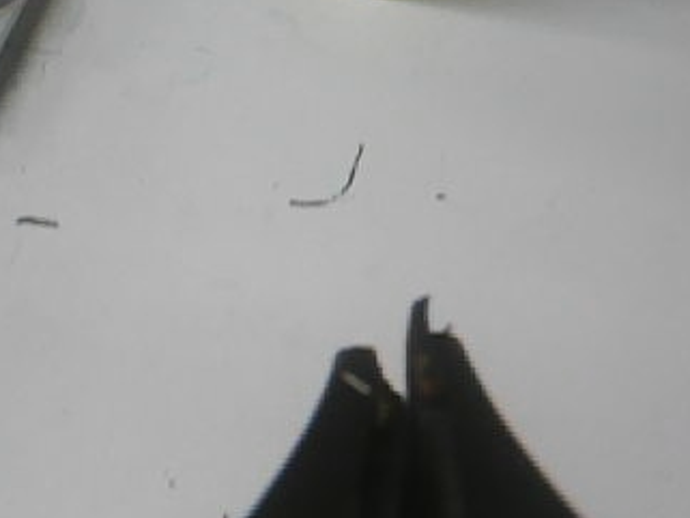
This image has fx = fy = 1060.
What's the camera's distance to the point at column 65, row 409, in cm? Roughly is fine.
37

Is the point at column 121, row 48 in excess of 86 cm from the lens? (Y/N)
N

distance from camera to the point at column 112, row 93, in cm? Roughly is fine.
41

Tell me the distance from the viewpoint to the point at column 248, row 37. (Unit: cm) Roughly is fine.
43

